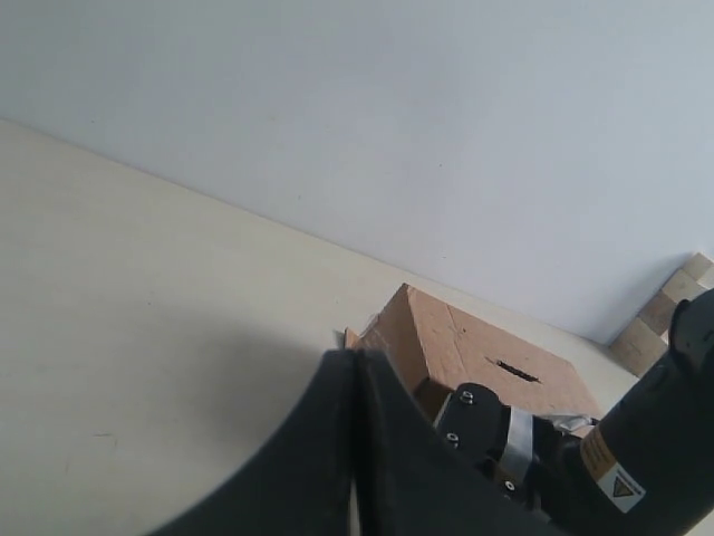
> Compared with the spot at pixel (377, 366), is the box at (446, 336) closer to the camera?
No.
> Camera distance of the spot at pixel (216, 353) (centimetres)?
45.3 centimetres.
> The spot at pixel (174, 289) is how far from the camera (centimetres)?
49.6 centimetres.
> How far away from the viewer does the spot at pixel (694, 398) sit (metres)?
0.227 metres.
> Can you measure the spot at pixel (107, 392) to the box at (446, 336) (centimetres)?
25.1 centimetres.
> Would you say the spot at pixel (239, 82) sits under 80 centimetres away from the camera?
Yes.
